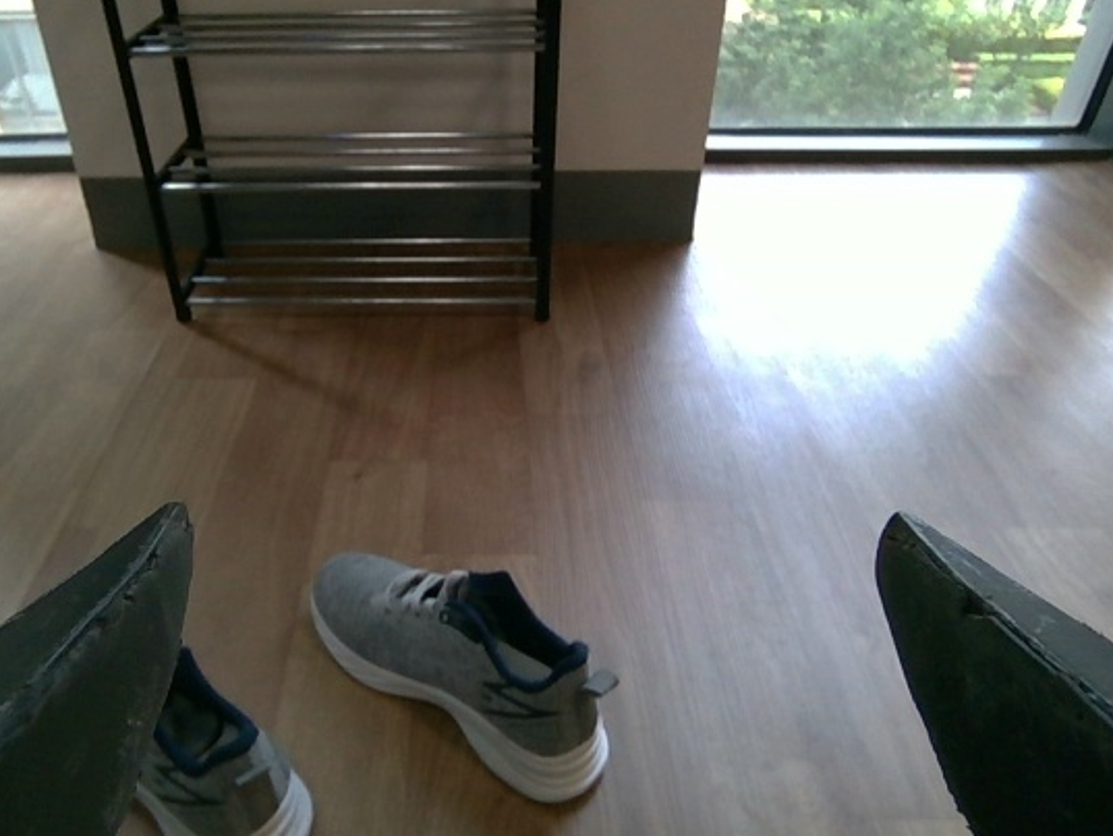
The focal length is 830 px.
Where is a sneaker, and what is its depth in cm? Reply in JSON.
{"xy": [457, 639], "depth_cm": 55.0}
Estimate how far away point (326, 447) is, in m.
0.878
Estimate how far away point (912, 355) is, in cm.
101.4
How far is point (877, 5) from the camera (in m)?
1.470
